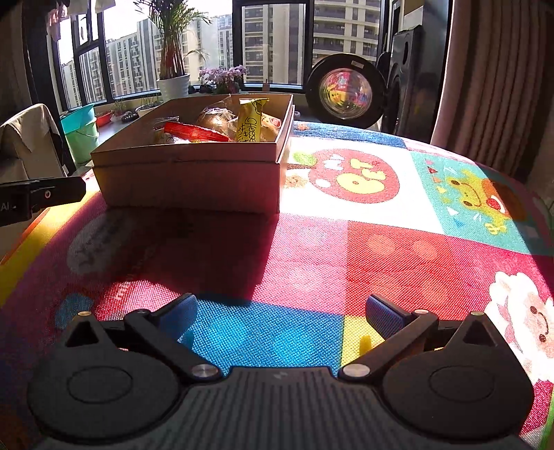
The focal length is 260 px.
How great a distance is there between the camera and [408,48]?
738 millimetres

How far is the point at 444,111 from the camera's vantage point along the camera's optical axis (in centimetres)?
47.1

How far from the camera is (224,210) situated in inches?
9.30

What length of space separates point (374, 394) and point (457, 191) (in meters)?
0.327

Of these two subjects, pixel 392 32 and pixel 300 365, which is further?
pixel 392 32

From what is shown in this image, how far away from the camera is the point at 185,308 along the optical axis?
11.0cm

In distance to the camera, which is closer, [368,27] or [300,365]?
[300,365]

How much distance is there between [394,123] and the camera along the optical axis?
44.68 inches

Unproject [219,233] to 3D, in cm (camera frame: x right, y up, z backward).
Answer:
(-5.3, 0.1, -21.7)

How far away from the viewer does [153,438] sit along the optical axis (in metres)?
0.032

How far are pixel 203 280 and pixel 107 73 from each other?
389.6cm

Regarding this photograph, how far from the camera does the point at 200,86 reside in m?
2.247

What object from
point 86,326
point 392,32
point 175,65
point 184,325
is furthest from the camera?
point 175,65

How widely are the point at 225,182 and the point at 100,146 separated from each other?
168 mm

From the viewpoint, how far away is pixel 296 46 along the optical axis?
1939 millimetres

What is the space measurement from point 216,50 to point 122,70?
1473mm

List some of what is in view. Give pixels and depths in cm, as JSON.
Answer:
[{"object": "yellow cheese stick wrapper", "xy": [250, 121], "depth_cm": 25.1}, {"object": "round washer door", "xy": [346, 92], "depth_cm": 137.5}]

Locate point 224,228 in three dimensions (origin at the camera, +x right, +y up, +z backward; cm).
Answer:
(-4.9, 0.5, -22.1)
